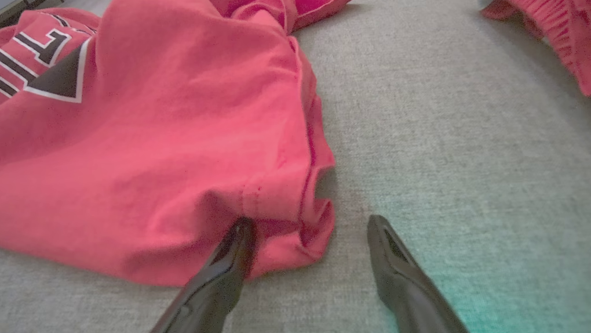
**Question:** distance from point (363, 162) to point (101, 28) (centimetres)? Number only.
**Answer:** 13.8

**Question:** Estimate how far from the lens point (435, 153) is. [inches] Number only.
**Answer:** 4.5

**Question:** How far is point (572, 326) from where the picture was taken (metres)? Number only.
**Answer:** 0.069

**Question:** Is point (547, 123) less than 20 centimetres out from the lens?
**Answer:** Yes

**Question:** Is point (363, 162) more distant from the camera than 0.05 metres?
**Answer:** Yes

